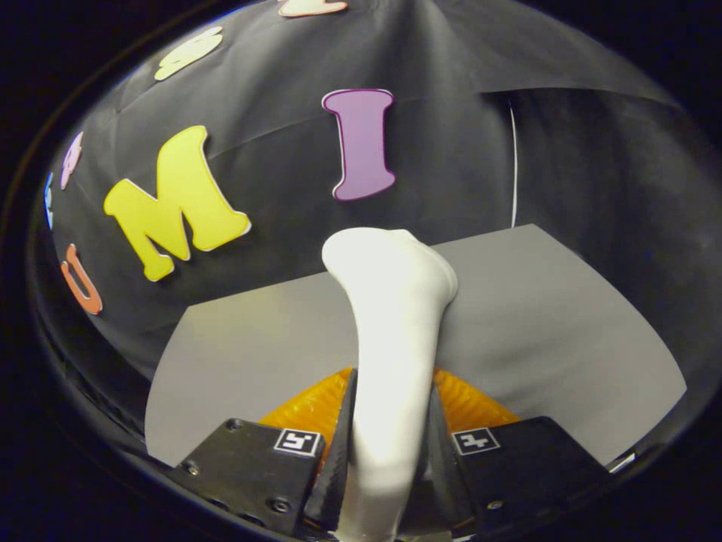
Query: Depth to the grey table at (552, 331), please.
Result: 0.124 m
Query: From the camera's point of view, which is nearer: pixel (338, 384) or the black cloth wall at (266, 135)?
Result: pixel (338, 384)
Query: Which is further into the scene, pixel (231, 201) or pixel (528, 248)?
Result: pixel (231, 201)
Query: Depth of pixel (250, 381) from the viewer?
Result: 0.164 m
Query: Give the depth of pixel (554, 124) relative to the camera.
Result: 0.235 m
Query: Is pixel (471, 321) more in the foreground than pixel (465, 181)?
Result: yes
